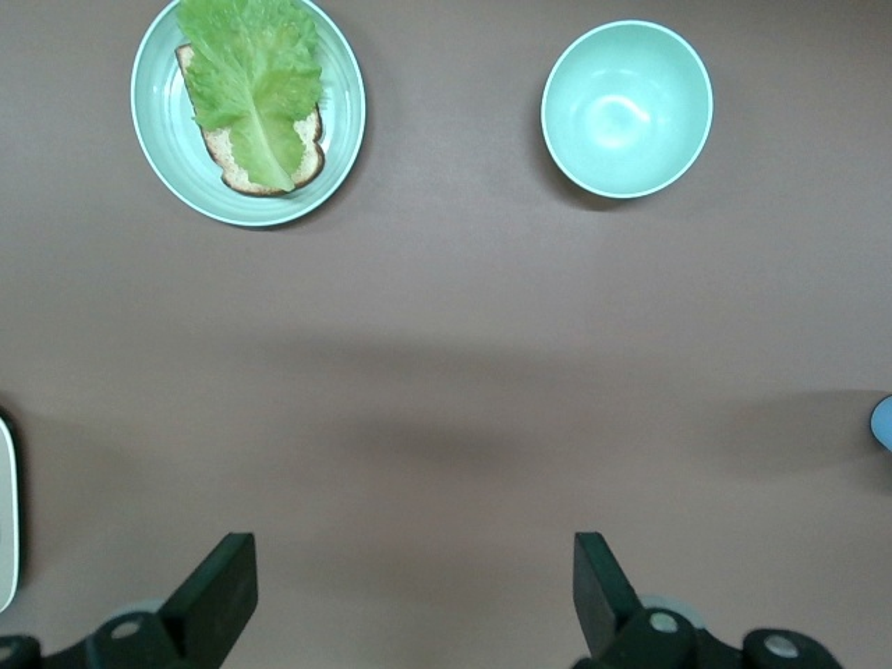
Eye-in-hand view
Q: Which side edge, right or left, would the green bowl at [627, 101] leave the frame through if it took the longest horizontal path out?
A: left
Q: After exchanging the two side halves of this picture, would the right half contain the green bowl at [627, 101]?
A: no
